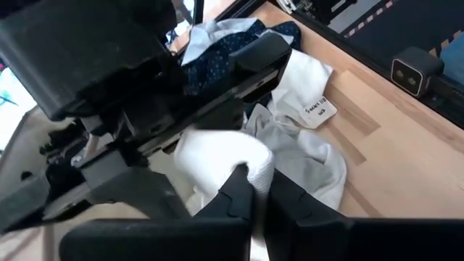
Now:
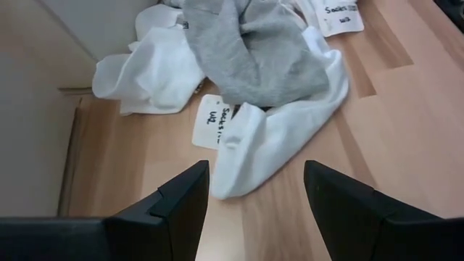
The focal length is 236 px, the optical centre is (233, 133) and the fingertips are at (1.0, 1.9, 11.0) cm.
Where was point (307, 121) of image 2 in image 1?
[329, 202]
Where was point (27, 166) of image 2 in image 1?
out of view
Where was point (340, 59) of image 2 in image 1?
[331, 149]
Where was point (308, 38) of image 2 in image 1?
[303, 143]
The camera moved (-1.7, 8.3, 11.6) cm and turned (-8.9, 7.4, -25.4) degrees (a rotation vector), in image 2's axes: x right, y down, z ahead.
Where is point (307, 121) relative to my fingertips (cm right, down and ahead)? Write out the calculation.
In image 1: (329, 202)
Lens distortion: small
With the camera's turn undone = (329, 202) rotated by (8.9, -7.4, 25.4) degrees = (265, 188)
Shift in y = 188 - 121 = 67 px
Pixels from centre = 188 - 133 = 55 px
Depth = (focal length × move down - pixels from centre × move ahead) / shift = (236 × 8.3 - 55 × 11.6) / 67 = (1958.8 - 638) / 67 = 1320.8 / 67 = 19.7 cm
Right of the camera = (x - centre x) × depth / focal length = (307 - 233) × 19.7 / 236 = 6.2 cm
Down from the camera = (y - centre y) × depth / focal length = (121 - 133) × 19.7 / 236 = -1.0 cm
Offset = (right, down, depth) - fingertips = (6.2, -1.0, 19.7) - (1.0, 1.9, 11.0) = (5.2, -2.9, 8.7) cm
Between the fingers? no
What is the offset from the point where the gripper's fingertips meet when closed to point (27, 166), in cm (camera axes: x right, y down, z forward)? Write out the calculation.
In image 1: out of view, so can't triangulate
Depth by eye ≈ 19.6 cm
Right of the camera ≈ -17.4 cm
Down from the camera ≈ 2.8 cm
Offset = (right, down, depth) - fingertips = (-17.4, 2.8, 19.6) - (1.0, 1.9, 11.0) = (-18.4, 0.9, 8.6) cm
Between the fingers? no
